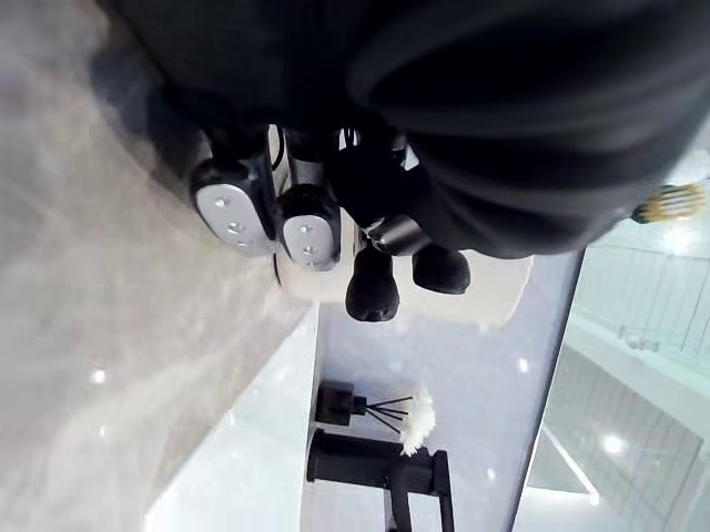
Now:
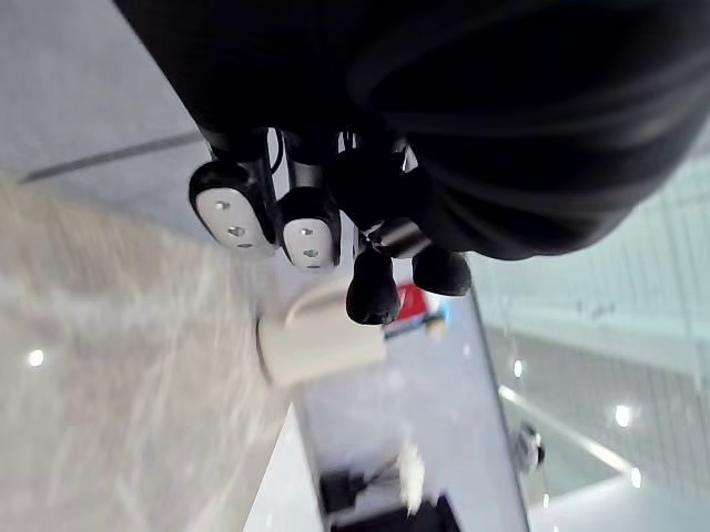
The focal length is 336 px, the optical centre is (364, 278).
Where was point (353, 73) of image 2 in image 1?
on the gripper
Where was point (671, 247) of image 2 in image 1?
out of view
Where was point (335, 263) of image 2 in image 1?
on the gripper
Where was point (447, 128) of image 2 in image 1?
on the gripper
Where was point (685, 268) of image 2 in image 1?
out of view
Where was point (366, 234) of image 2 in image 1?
on the gripper
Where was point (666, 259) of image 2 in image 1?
out of view
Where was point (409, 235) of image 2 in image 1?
on the gripper
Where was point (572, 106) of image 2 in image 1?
on the gripper
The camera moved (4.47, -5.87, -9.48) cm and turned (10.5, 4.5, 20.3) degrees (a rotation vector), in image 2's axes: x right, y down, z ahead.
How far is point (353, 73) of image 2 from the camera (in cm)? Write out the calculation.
Same point in image 1: it moves with the camera, so can't triangulate
Estimated depth ≈ 6.0 cm
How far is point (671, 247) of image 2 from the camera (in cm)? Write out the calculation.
Same point in image 1: out of view, so can't triangulate
Estimated depth ≈ 100.9 cm
